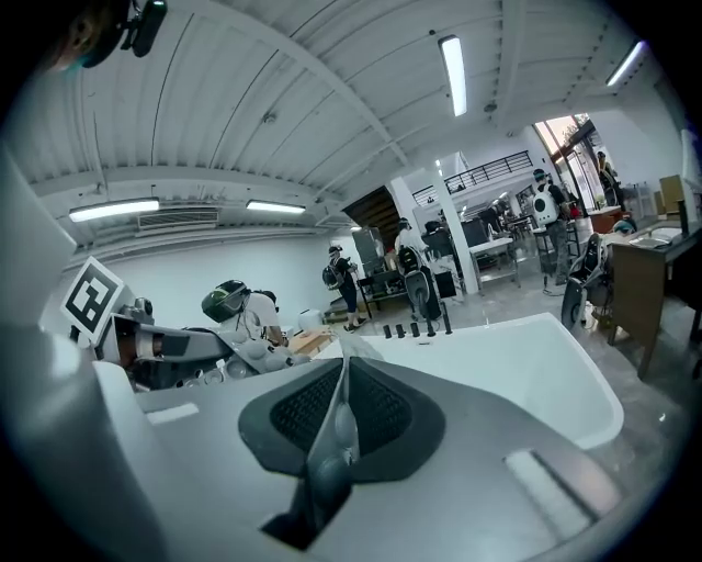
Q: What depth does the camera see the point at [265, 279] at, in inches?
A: 148.8 in
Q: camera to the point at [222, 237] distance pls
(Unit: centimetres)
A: 284.2 cm
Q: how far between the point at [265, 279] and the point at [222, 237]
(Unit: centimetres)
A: 136.8 cm
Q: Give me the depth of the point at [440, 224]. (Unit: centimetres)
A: 319.8 cm
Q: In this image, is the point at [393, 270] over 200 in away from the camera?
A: no
